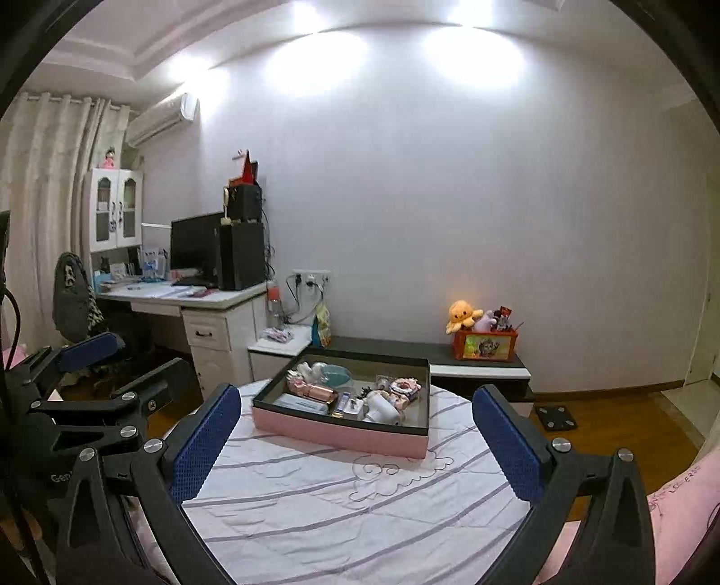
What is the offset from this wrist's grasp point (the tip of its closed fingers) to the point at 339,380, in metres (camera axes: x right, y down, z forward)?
(-0.029, 0.101, 0.389)

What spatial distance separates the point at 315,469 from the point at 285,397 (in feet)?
0.491

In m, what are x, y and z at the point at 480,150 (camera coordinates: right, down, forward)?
(0.695, -0.875, 1.233)

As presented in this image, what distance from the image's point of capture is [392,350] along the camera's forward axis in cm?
146.8

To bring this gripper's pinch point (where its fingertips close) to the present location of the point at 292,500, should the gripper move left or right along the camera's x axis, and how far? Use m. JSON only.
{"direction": "left", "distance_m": 0.077}

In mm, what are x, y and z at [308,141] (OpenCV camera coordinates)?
(-270, -987, 1416)

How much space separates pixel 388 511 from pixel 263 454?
0.196m

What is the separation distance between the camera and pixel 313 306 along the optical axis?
163.8cm

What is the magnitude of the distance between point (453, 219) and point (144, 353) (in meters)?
2.175

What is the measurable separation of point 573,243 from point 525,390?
0.906m

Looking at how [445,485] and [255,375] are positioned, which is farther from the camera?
[255,375]

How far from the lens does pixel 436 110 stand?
1224 millimetres

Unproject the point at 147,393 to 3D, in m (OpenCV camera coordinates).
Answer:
(-0.130, 0.053, 0.133)

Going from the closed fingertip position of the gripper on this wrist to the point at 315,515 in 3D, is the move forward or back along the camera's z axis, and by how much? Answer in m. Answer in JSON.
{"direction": "forward", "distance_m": 0.126}

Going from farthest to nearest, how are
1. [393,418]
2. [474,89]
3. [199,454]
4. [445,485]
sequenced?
[474,89], [393,418], [445,485], [199,454]

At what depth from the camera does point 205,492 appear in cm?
26.0

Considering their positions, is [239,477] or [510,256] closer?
[239,477]

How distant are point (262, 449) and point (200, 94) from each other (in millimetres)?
2468

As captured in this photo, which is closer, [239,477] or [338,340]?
[239,477]

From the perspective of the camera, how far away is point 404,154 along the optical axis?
52.47 inches

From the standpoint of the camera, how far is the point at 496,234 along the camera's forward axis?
1332mm

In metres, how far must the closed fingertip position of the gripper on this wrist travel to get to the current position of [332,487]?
0.259

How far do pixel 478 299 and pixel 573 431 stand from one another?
102.3 cm

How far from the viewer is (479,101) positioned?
1149 millimetres

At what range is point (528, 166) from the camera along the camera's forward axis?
118.7 centimetres

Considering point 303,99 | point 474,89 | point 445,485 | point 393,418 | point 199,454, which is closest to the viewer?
point 199,454

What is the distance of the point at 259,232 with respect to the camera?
1.484m
